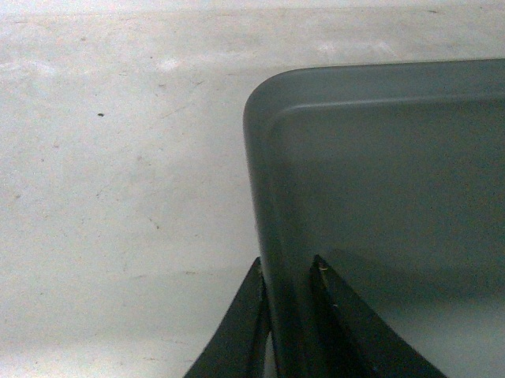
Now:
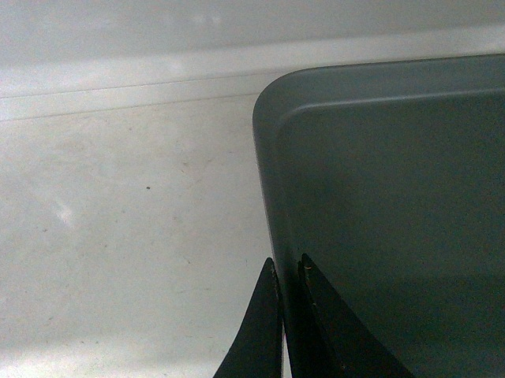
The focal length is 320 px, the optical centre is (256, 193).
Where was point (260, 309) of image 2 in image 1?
on the gripper
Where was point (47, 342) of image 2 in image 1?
out of view
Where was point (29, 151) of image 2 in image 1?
out of view
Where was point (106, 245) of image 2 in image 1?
[19, 195]
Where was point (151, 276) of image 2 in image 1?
[89, 248]
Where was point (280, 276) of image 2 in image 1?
on the gripper
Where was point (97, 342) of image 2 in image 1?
out of view
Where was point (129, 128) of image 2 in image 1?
[82, 39]
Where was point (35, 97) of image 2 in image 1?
out of view
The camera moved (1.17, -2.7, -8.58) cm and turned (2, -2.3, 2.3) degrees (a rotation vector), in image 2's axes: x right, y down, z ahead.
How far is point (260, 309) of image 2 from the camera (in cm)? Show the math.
In image 1: it moves with the camera, so can't triangulate
Depth ~ 7.4 cm
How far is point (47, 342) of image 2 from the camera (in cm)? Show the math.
In image 1: out of view, so can't triangulate
Depth ~ 18.5 cm
